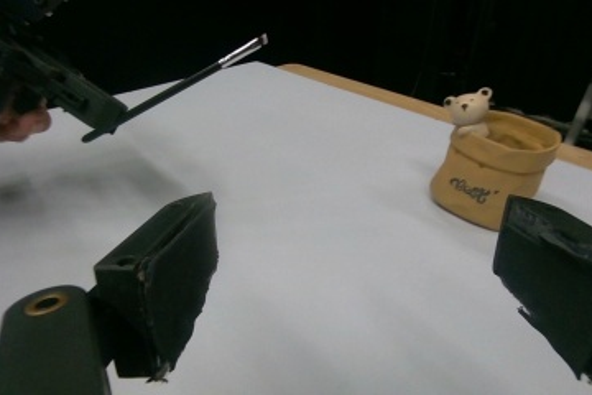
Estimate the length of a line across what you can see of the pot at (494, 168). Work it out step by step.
True size: about 9.7 cm
Edges: (454, 214), (507, 114)
Size in the image = sqrt((507 - 454)^2 + (214 - 114)^2) = 113 px
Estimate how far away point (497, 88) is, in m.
2.082
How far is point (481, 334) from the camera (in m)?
0.218
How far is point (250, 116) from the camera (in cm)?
48.4
